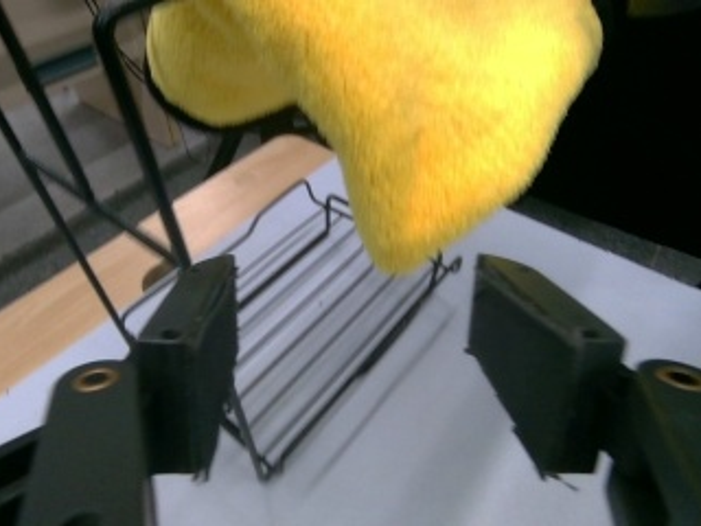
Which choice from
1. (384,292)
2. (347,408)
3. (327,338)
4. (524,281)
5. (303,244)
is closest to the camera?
(524,281)

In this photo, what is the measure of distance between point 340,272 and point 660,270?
1.041 metres

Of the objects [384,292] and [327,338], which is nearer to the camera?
[327,338]

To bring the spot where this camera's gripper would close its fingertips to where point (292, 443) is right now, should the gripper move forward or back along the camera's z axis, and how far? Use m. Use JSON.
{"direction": "forward", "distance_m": 0.182}

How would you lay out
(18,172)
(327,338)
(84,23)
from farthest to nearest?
1. (18,172)
2. (84,23)
3. (327,338)

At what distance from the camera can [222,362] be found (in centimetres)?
8.4

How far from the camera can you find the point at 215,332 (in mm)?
79

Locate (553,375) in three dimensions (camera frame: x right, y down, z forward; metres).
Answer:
(0.031, 0.017, 0.076)

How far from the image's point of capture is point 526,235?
0.440m

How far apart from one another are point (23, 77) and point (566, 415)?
156 millimetres

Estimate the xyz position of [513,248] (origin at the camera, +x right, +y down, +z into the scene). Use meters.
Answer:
(0.140, -0.012, 0.428)

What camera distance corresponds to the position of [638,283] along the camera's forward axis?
1.327ft

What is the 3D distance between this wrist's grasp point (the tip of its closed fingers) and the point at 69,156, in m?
0.103

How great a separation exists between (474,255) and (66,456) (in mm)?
396

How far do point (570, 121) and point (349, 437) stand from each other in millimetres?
1073

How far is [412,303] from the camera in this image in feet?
1.243

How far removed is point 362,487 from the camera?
281 millimetres

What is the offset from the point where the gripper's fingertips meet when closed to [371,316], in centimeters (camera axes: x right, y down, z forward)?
(1.7, 3.4, 25.6)

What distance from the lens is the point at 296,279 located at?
393 mm

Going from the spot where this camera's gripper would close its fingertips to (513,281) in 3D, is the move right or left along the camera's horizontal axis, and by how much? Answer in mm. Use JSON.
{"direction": "right", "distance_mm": 32}

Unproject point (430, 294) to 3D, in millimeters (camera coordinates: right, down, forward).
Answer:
(63, 25, 388)

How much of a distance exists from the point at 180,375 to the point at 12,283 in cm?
138.0

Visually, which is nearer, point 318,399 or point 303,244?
point 318,399

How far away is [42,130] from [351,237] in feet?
5.618

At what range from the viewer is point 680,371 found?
6.9 centimetres

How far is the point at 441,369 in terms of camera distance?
340mm
